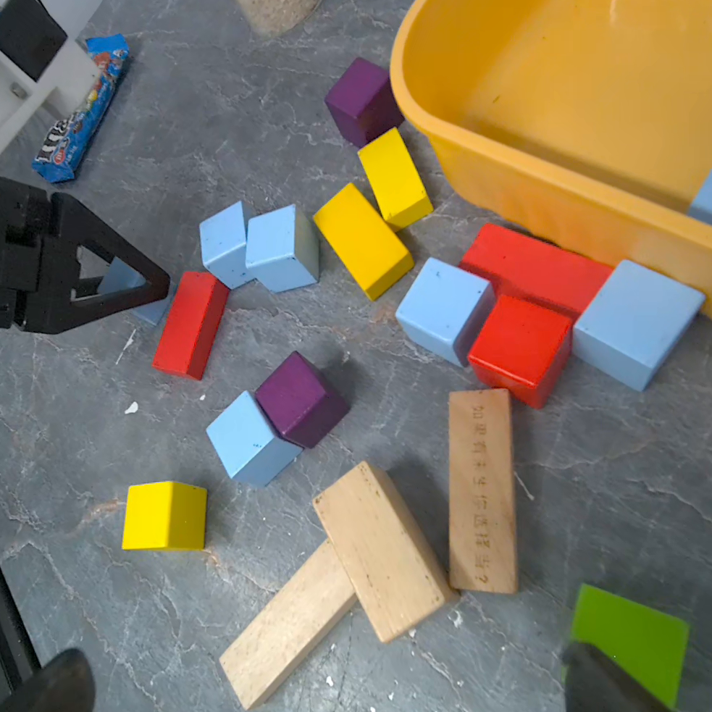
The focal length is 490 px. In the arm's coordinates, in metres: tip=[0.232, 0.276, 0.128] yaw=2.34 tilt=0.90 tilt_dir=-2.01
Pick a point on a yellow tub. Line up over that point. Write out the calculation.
Yellow tub: pixel (580, 76)
Spot straight below the gripper: (450, 629)
Gap right in the picture ~ 0.085 m
Gap up in the picture ~ 0.231 m
Picture right, in the arm's axes = (cos(yaw), sin(yaw)) = (cos(2.34), sin(2.34)) = (-0.696, 0.718)
Picture up, in the arm's axes = (-sin(yaw), cos(yaw)) = (-0.718, -0.696)
Move = gap right * picture right + gap up * picture up = 0.085 * (-0.696, 0.718) + 0.231 * (-0.718, -0.696) = (-0.225, -0.100) m
Goal = tip + move = (0.232, 0.276) + (-0.225, -0.100) = (0.007, 0.176) m
Distance to move = sqrt((-0.225)**2 + (-0.100)**2) = 0.246 m
Lined up to begin with (within 0.02 m)? 0.246 >= 0.02, so no
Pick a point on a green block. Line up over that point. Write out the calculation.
Green block: pixel (642, 637)
Spot straight below the gripper: (450, 629)
Gap right in the picture ~ 0.064 m
Gap up in the picture ~ 0.002 m
Picture right, in the arm's axes = (cos(yaw), sin(yaw)) = (cos(2.34), sin(2.34)) = (-0.696, 0.718)
Picture up, in the arm's axes = (-sin(yaw), cos(yaw)) = (-0.718, -0.696)
Move = gap right * picture right + gap up * picture up = 0.064 * (-0.696, 0.718) + 0.002 * (-0.718, -0.696) = (-0.046, 0.045) m
Goal = tip + move = (0.232, 0.276) + (-0.046, 0.045) = (0.186, 0.321) m
Distance to move = sqrt((-0.046)**2 + 0.045**2) = 0.064 m
Lined up to begin with (within 0.02 m)? 0.064 >= 0.02, so no
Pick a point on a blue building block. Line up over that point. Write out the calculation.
Blue building block: pixel (633, 324)
Spot straight below the gripper: (450, 629)
Gap right in the picture ~ 0.080 m
Gap up in the picture ~ 0.097 m
Picture right, in the arm's axes = (cos(yaw), sin(yaw)) = (cos(2.34), sin(2.34)) = (-0.696, 0.718)
Picture up, in the arm's axes = (-sin(yaw), cos(yaw)) = (-0.718, -0.696)
Move = gap right * picture right + gap up * picture up = 0.080 * (-0.696, 0.718) + 0.097 * (-0.718, -0.696) = (-0.125, -0.010) m
Goal = tip + move = (0.232, 0.276) + (-0.125, -0.010) = (0.107, 0.266) m
Distance to move = sqrt((-0.125)**2 + (-0.010)**2) = 0.125 m
Lined up to begin with (within 0.02 m)? 0.125 >= 0.02, so no
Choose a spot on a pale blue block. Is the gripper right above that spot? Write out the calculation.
Pale blue block: pixel (256, 453)
Spot straight below the gripper: (450, 629)
Gap right in the picture ~ -0.077 m
Gap up in the picture ~ 0.069 m
Picture right, in the arm's axes = (cos(yaw), sin(yaw)) = (cos(2.34), sin(2.34)) = (-0.696, 0.718)
Picture up, in the arm's axes = (-sin(yaw), cos(yaw)) = (-0.718, -0.696)
Move = gap right * picture right + gap up * picture up = -0.077 * (-0.696, 0.718) + 0.069 * (-0.718, -0.696) = (0.004, -0.103) m
Goal = tip + move = (0.232, 0.276) + (0.004, -0.103) = (0.236, 0.173) m
Distance to move = sqrt(0.004**2 + (-0.103)**2) = 0.103 m
Lined up (within 0.02 m)? 0.103 >= 0.02, so no
